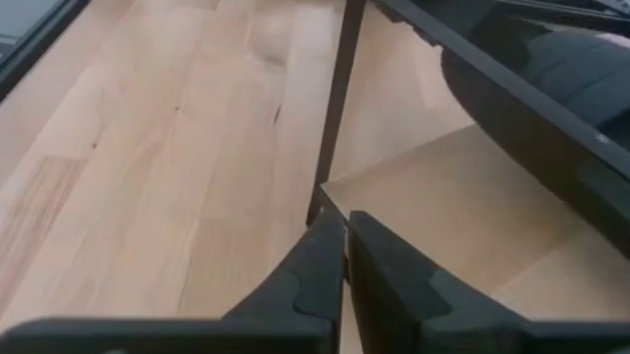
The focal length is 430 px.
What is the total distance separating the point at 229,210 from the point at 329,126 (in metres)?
0.110

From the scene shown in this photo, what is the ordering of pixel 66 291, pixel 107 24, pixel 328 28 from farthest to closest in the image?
pixel 328 28
pixel 107 24
pixel 66 291

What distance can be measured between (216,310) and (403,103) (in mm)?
272

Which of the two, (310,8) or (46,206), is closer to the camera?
(46,206)

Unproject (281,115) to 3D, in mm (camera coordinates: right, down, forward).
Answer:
(-31, -56, 393)

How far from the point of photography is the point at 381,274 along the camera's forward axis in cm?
7.5

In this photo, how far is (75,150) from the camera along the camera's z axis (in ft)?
1.088

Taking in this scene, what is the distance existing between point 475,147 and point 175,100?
0.845ft

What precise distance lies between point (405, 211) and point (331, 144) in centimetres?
7.2

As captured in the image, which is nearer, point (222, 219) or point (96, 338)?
point (96, 338)

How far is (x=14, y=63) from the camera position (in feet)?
1.269

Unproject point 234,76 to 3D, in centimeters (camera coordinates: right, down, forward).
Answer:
(-7.9, -9.9, 42.2)

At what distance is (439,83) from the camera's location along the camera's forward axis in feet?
1.528

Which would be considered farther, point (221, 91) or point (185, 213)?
point (221, 91)

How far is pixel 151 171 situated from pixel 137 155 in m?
0.021

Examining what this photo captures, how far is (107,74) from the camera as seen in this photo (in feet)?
1.308

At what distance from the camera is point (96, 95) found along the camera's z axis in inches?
14.83

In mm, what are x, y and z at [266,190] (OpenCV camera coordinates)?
(-37, 10, 331)

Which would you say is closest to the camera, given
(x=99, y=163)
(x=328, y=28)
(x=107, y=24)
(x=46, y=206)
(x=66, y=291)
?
(x=66, y=291)

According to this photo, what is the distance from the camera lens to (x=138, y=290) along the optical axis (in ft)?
0.862

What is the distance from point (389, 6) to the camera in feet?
0.706

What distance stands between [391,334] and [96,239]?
0.261 m

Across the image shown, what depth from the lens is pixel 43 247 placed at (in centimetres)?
27.3
